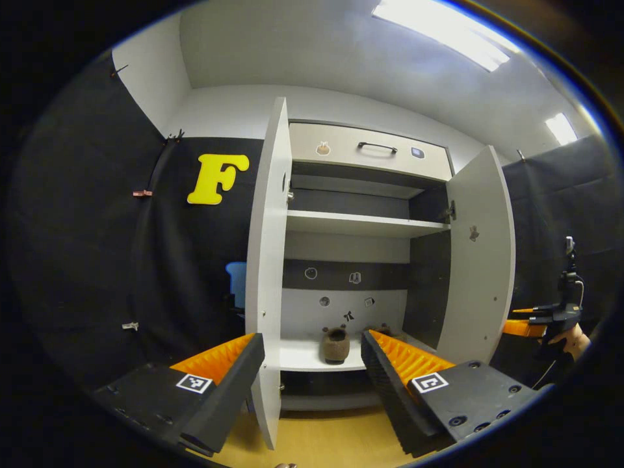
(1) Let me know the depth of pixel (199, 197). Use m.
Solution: 0.848 m from the camera.
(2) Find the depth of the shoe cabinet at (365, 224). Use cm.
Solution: Depth: 54.9 cm.
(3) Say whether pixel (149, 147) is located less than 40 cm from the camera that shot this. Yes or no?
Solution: no
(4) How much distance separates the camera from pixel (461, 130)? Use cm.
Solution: Roughly 186.0 cm from the viewpoint.
